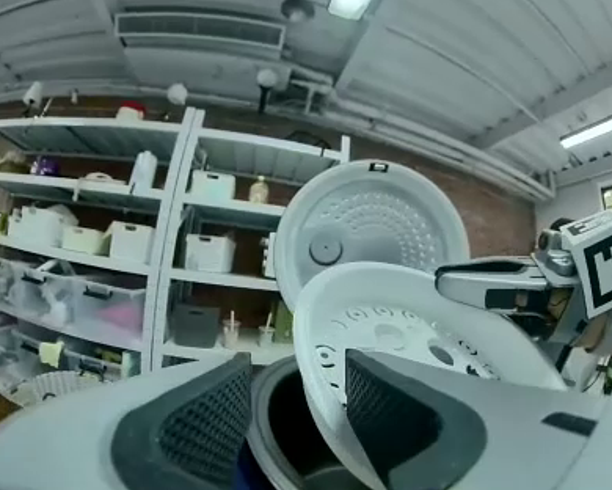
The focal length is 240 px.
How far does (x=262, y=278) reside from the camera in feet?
4.30

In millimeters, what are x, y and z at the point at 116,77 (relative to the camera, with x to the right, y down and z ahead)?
(-1812, -1606, 1595)

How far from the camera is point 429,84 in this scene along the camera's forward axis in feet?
5.91

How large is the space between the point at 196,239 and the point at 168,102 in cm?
143.8

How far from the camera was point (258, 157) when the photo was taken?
1532 mm

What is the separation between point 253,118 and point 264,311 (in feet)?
5.55

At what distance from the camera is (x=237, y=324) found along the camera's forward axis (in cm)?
128.3

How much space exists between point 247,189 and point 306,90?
39.41 inches

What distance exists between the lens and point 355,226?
321 millimetres

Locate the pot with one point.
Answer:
(284, 459)

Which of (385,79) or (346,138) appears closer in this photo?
(346,138)

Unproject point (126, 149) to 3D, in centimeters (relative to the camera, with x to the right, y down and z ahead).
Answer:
(-135.4, -71.3, 144.5)

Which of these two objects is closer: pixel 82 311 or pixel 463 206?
pixel 82 311

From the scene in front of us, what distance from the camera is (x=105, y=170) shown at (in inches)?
61.10

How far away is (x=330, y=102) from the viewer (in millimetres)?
1812

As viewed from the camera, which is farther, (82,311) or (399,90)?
(399,90)

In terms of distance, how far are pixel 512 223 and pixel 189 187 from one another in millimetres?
3961

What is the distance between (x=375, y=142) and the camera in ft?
7.54
